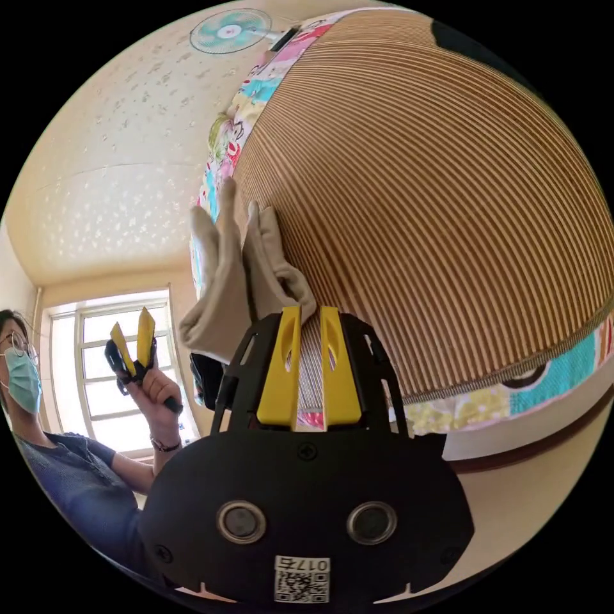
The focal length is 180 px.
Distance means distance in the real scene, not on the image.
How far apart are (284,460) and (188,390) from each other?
225.4 cm

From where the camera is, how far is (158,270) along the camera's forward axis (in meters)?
1.825

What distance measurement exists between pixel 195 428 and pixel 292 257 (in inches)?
90.62

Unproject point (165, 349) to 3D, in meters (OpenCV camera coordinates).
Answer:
(-1.799, 0.435, 1.831)

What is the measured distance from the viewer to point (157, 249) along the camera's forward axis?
159.0 centimetres

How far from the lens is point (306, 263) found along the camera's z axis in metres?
0.296

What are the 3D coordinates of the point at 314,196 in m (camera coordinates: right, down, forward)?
(0.011, -0.200, 0.265)

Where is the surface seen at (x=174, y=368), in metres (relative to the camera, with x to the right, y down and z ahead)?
(-1.645, 0.650, 1.793)

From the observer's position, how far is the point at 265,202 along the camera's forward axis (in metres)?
0.390

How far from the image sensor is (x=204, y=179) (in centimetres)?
108.3

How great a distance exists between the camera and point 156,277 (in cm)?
179.9

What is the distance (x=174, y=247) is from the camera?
1.701 metres

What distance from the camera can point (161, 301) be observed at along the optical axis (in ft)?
6.348

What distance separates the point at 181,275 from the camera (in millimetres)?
1981
